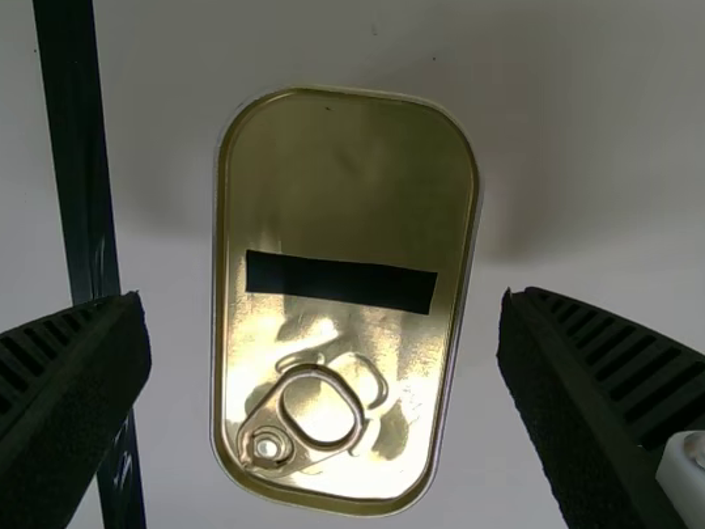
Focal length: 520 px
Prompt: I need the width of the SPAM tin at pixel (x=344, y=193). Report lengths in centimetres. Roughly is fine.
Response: About 6 centimetres

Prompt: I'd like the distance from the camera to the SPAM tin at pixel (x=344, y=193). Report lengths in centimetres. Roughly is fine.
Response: About 11 centimetres

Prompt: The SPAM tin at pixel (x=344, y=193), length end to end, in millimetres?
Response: About 101 millimetres

